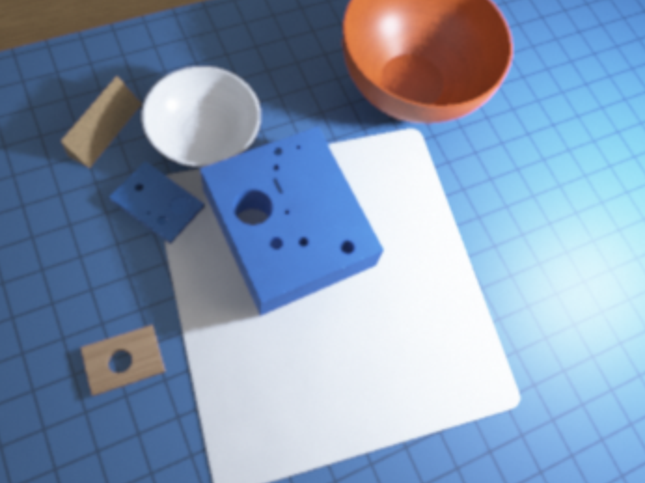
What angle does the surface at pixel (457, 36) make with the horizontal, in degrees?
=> 48
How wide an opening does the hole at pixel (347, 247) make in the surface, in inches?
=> 0.7
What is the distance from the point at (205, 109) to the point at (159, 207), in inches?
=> 6.4
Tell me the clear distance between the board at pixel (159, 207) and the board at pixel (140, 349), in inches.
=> 4.2
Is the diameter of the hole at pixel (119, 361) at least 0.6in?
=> Yes.
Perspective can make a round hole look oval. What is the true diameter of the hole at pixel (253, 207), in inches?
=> 1.9
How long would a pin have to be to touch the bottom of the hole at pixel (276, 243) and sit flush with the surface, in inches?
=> 0.4
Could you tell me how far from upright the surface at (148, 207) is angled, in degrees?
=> 89
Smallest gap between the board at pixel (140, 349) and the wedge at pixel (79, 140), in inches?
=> 9.1
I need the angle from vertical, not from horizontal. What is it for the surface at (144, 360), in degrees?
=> 90
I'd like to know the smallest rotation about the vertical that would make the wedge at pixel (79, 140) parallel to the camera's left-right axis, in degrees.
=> 62
